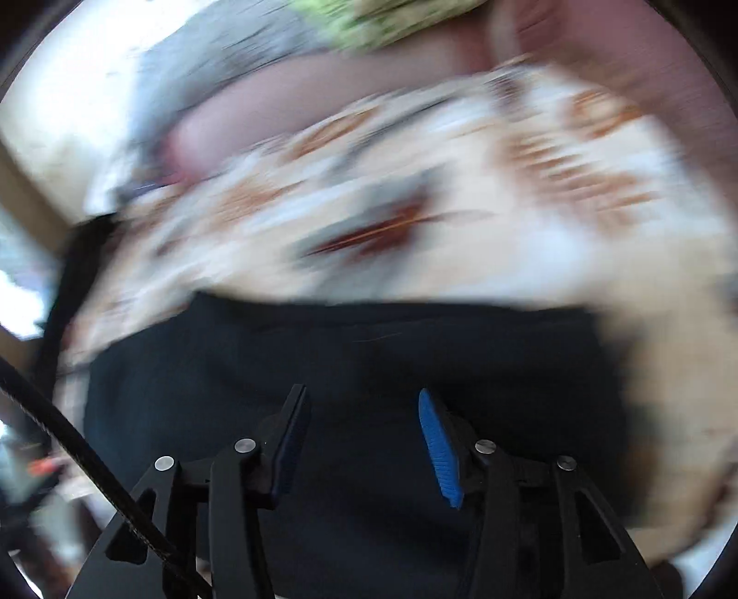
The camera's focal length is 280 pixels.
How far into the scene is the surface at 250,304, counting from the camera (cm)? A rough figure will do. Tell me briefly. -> 21 cm or so.
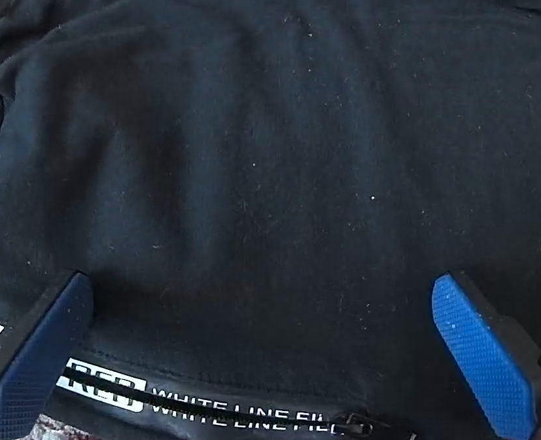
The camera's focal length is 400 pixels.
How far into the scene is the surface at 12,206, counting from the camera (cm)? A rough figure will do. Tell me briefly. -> 10 cm or so.
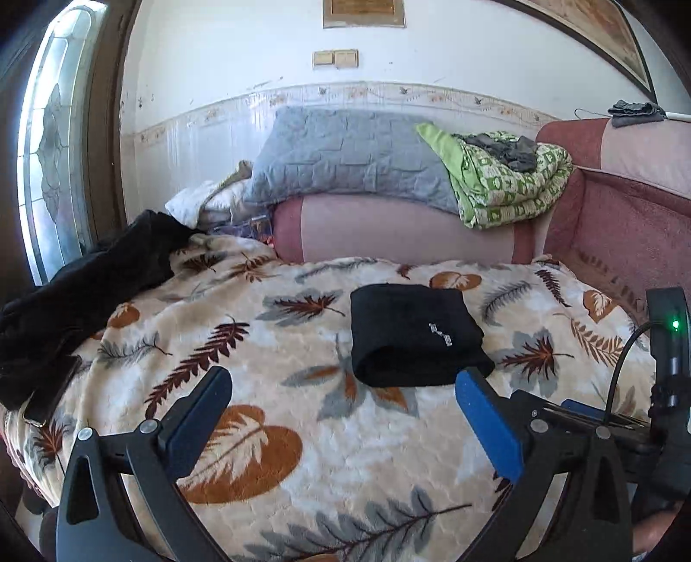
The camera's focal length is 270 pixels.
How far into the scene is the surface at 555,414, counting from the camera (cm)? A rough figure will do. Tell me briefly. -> 10 cm or so.
